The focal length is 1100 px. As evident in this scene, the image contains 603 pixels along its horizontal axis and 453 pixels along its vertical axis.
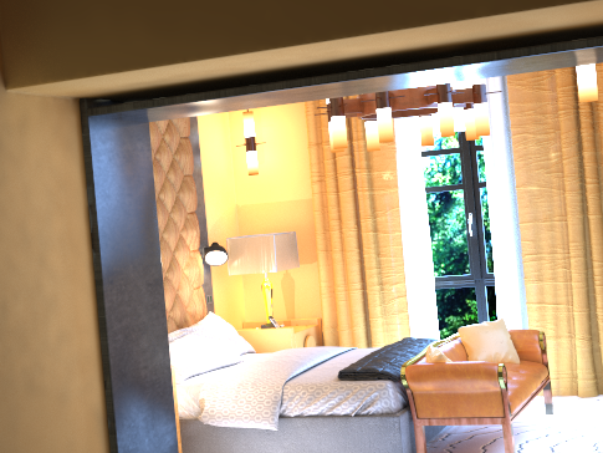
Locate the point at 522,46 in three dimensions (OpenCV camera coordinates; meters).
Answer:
(0.95, -0.77, 4.73)

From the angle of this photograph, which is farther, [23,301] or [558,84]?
[558,84]

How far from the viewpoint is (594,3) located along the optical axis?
378 centimetres

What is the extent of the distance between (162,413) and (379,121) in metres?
2.18

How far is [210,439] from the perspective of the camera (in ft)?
22.8

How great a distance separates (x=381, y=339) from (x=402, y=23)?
517 centimetres

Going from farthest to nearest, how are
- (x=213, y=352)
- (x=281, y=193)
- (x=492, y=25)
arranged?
(x=281, y=193)
(x=213, y=352)
(x=492, y=25)

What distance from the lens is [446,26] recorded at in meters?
4.00

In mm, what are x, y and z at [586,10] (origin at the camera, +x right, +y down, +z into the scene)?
(1012, -767, 3925)

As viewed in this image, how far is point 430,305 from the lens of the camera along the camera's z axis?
8.84 meters

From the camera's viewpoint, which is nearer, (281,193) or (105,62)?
(105,62)

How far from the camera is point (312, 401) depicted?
22.0 feet

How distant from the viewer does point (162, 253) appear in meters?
8.05

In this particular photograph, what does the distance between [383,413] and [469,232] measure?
2.85m

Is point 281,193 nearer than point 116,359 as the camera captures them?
No

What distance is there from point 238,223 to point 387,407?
3.35 meters

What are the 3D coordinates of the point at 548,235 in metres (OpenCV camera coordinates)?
(1.89, 0.07, 8.43)

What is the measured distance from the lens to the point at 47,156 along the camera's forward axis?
4858 millimetres

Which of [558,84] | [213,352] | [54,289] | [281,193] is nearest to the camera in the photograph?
[54,289]

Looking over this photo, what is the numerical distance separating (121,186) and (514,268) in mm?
4082

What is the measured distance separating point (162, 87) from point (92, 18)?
2.09 ft

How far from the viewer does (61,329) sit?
4853 millimetres

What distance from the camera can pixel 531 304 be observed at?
851 centimetres
